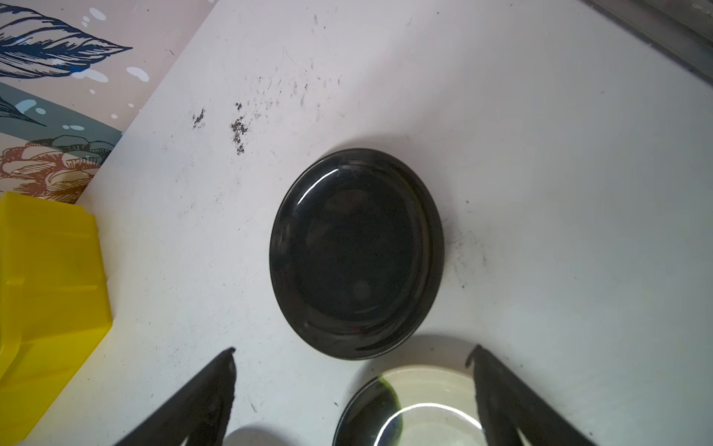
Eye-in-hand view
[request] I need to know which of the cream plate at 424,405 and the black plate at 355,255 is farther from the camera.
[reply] the black plate
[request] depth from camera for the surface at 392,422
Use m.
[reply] 0.172 m
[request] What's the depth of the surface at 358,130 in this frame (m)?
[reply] 0.227 m
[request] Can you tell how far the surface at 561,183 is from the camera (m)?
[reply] 0.154 m
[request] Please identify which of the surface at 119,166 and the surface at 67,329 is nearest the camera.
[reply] the surface at 67,329
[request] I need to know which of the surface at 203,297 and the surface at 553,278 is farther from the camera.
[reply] the surface at 203,297
